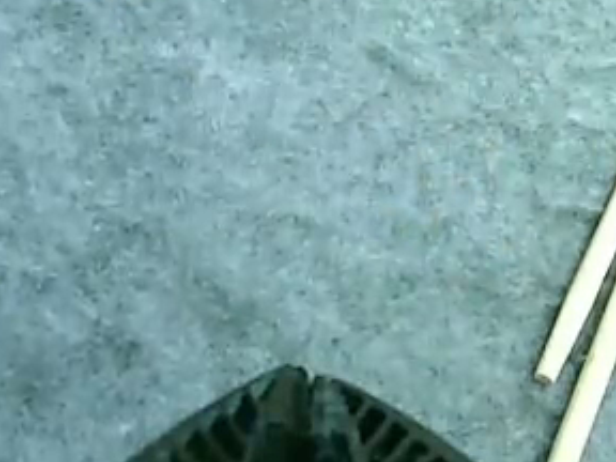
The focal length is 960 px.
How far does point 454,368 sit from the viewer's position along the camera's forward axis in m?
0.191

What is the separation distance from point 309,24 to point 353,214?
0.173 ft

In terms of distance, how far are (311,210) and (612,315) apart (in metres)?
0.067

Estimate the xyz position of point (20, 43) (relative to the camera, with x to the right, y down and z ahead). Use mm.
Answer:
(-63, -41, 216)

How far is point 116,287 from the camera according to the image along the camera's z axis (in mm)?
190

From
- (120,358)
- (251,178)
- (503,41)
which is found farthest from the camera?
(503,41)

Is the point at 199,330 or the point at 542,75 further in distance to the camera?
the point at 542,75

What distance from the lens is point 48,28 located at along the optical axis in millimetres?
219

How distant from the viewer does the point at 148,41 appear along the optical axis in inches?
8.69

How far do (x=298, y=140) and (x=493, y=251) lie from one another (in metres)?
0.049

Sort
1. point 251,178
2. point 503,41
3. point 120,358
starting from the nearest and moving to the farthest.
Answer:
point 120,358 → point 251,178 → point 503,41

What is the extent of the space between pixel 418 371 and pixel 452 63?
0.261ft

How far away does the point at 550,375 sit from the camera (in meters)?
0.191

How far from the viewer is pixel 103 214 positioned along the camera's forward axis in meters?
0.198

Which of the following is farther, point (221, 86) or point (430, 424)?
point (221, 86)

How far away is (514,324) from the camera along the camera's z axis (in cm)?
19.7

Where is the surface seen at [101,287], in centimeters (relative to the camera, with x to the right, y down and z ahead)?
(-4.0, 1.1, 19.0)

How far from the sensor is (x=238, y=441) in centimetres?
11.6

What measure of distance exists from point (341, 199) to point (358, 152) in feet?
0.043

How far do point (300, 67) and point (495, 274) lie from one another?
6.6cm

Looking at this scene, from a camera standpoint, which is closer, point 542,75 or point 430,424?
point 430,424

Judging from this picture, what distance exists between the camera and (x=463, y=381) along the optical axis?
19.0cm

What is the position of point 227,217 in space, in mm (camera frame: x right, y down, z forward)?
(-17, -3, 201)
